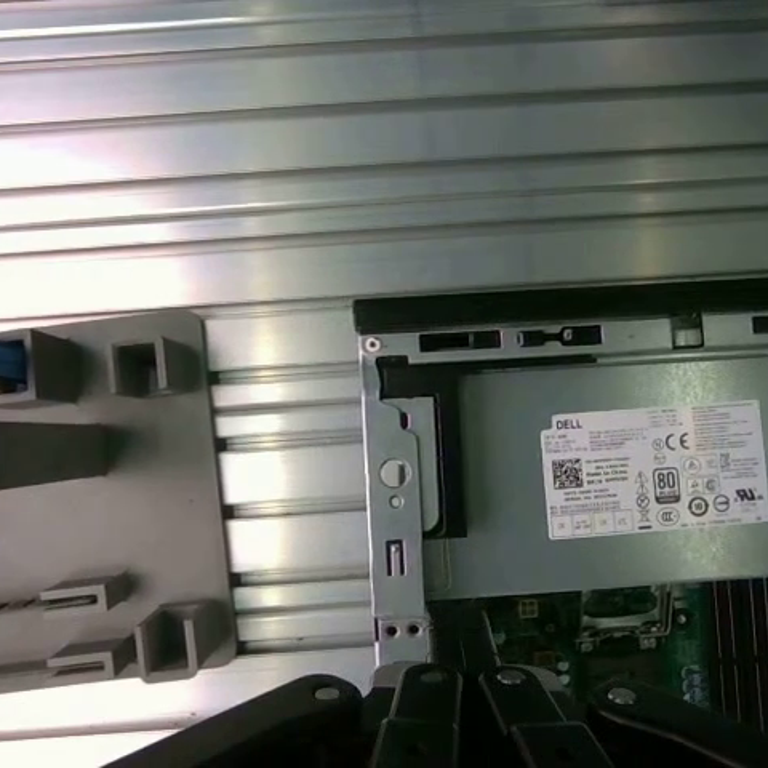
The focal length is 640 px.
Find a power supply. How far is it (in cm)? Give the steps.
Location: (634, 464)
Edges: (604, 362), (621, 587)
Size in pixels = √((621 - 604)² + (587 - 362)²) = 226 px
Physical size ≈ 7.7 cm
Distance = focal length × physical size / size in pixels = 640 × 7.7 / 226 = 21.8 cm
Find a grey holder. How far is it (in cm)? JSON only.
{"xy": [68, 530], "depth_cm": 36.5}
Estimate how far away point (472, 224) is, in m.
0.380
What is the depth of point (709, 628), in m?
0.353
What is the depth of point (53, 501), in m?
0.366
